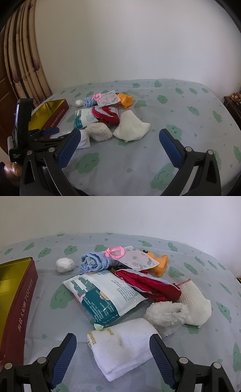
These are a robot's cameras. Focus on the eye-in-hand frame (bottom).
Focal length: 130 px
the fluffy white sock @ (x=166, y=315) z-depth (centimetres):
16
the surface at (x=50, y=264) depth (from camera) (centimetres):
29
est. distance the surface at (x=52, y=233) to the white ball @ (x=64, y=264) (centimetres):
35
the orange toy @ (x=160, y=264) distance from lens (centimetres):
29
